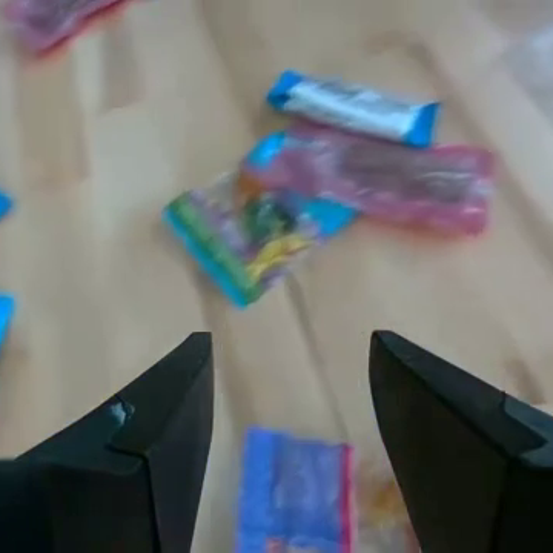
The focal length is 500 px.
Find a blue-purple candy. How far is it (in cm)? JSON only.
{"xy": [291, 492], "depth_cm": 19.6}
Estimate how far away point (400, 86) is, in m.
0.297
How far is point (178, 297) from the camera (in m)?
0.250
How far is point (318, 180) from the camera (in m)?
0.261
